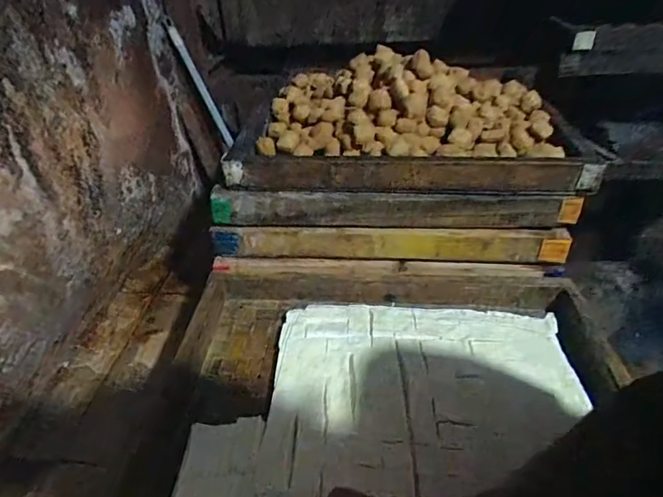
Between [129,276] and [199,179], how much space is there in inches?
22.54

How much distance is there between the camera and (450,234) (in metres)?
0.781

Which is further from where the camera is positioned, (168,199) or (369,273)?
(168,199)

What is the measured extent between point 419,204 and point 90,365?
67.4 centimetres

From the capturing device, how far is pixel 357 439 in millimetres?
547

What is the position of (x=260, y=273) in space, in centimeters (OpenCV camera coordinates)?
(-12.1, 4.4, 78.3)

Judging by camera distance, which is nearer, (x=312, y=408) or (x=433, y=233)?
(x=312, y=408)

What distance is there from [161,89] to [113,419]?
98.9cm

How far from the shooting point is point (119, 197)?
108.4 centimetres

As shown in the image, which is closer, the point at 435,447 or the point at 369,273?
the point at 435,447

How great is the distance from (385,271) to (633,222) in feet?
4.217

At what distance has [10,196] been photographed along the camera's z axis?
0.764 m

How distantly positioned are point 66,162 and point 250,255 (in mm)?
434

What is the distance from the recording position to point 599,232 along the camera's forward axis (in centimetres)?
162.2

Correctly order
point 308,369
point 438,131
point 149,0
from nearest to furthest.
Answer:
point 308,369
point 438,131
point 149,0

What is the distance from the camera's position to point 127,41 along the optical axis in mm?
1195

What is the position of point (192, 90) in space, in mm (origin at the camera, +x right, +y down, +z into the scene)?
(-448, -508, 1465)

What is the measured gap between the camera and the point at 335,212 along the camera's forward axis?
769 millimetres

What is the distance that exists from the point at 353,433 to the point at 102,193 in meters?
0.793

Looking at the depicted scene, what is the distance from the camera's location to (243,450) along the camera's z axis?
1.798 ft

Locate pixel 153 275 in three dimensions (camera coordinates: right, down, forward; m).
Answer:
(-0.423, 0.064, 1.086)

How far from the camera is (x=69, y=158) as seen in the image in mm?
916

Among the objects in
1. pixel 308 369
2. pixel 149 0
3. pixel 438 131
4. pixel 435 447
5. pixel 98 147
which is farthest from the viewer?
pixel 149 0
